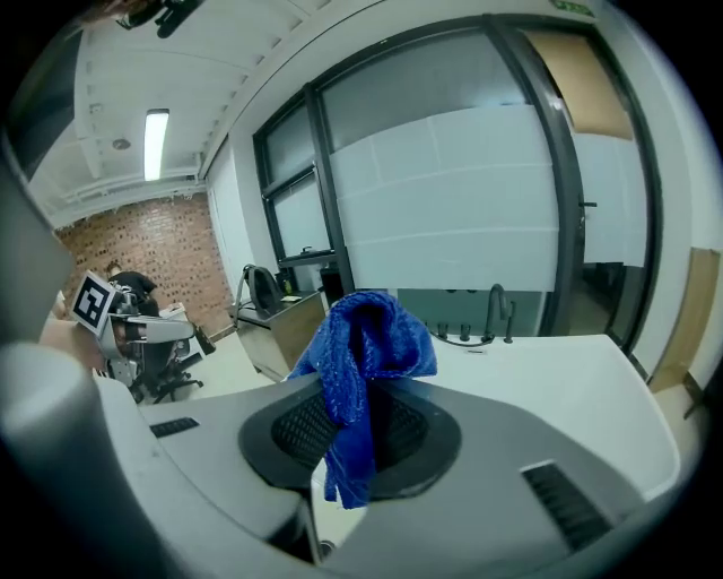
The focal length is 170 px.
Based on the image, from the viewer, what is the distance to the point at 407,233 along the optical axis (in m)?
1.150

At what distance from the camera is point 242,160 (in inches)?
55.38

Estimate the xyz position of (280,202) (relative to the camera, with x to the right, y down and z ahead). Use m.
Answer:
(-0.865, -0.943, 1.651)

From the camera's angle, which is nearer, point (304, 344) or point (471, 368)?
point (471, 368)

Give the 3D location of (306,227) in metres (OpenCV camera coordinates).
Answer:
(-0.522, -0.601, 1.575)

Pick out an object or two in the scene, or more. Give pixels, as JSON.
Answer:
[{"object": "blue cloth", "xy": [364, 362]}]

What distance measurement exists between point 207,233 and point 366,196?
263.8cm

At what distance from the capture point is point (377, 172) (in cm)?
110.2

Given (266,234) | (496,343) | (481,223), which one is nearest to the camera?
(496,343)

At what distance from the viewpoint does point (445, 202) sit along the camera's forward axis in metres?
0.958

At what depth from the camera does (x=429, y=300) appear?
4.023 ft

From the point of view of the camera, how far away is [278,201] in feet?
5.459

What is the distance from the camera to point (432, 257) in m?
1.112

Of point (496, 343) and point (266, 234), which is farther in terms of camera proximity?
point (266, 234)

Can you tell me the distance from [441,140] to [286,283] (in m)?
1.498

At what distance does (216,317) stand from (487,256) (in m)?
3.483

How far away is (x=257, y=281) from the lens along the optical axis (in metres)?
1.122

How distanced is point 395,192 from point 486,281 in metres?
0.855
